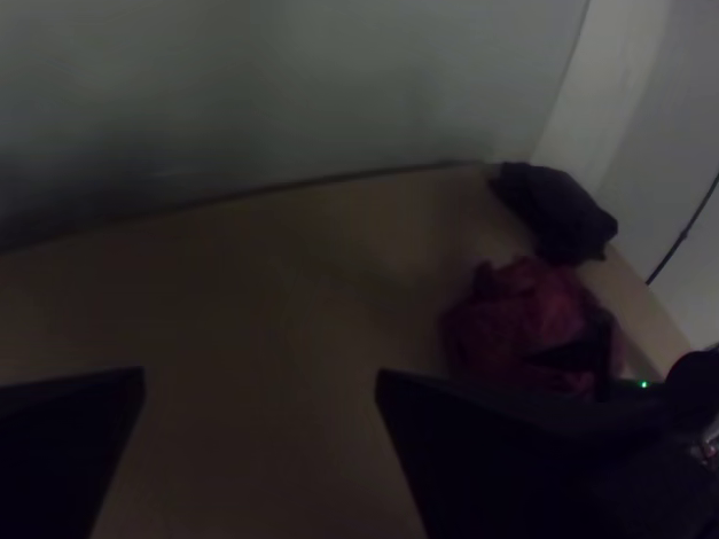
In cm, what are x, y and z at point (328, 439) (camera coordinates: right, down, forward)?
(-2.2, 15.0, 32.7)

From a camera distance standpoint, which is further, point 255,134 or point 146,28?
point 255,134

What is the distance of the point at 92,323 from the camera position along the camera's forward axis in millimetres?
331

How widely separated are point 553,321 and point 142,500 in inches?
18.91

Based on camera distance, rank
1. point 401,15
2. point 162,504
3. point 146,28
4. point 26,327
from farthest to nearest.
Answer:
1. point 401,15
2. point 146,28
3. point 26,327
4. point 162,504

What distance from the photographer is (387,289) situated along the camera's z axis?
0.476 meters

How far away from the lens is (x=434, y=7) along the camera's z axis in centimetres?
58.6

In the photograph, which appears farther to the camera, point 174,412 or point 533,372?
point 533,372

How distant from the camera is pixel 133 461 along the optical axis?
258 millimetres

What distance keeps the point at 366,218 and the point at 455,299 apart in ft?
0.567

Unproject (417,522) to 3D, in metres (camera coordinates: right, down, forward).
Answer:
(0.064, 0.215, 0.293)

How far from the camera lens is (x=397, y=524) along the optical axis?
28.7 cm

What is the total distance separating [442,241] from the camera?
0.577m

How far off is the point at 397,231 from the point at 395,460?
0.326 metres

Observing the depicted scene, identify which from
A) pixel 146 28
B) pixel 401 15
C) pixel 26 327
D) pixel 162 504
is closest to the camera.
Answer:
pixel 162 504

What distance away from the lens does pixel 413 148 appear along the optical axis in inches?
32.67

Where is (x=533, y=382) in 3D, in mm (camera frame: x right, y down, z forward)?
(198, 118, 395)

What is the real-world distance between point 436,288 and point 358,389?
0.614 ft

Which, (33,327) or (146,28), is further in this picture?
(146,28)

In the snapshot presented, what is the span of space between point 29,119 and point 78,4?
170 mm

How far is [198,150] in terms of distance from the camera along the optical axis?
1.803ft

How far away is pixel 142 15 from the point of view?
0.362 meters

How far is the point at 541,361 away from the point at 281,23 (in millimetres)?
544
